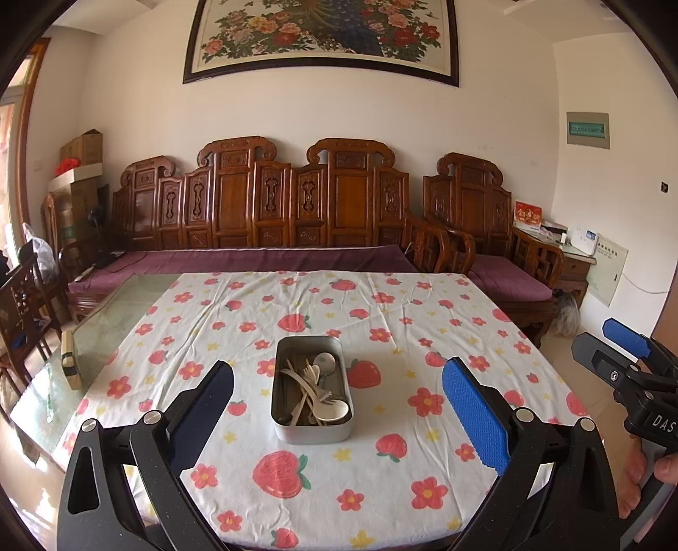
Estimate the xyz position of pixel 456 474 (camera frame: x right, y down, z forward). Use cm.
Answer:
(17.7, 27.9, 28.9)

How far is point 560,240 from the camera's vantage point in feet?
4.521

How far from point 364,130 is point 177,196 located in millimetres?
1248

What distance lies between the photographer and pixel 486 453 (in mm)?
66

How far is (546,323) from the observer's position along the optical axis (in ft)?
3.763

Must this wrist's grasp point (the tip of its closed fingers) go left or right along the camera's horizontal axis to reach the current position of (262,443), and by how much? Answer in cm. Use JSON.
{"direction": "left", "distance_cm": 11.6}

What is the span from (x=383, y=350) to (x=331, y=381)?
0.146m

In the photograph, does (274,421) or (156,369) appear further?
(156,369)

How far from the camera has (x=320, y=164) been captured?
4.595 feet

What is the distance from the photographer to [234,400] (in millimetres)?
410

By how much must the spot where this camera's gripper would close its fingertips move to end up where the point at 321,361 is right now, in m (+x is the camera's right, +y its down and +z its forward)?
(-0.033, 0.106, 0.360)

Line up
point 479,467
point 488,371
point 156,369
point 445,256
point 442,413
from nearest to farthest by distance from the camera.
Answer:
point 479,467 → point 442,413 → point 156,369 → point 488,371 → point 445,256

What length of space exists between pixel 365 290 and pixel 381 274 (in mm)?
138

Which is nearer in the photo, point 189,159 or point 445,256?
point 445,256

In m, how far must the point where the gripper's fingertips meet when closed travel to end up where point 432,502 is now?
0.317

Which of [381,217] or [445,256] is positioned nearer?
[445,256]

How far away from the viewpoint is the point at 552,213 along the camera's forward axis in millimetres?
1556

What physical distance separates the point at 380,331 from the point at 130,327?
68.4 centimetres

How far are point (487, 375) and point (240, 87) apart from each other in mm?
1849

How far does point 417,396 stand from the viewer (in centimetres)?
43.7

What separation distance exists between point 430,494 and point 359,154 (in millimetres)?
1555

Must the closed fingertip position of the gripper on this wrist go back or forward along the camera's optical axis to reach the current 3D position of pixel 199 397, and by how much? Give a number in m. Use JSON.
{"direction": "back", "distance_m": 0.051}

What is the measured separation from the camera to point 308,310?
0.691 metres

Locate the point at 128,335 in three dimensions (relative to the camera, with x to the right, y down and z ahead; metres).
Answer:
(-0.560, 0.125, 0.520)

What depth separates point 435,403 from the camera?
421mm

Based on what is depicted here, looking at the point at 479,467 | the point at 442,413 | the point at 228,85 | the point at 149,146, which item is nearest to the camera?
the point at 479,467

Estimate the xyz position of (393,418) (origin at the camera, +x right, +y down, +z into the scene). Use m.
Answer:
(0.093, 0.220, 0.397)
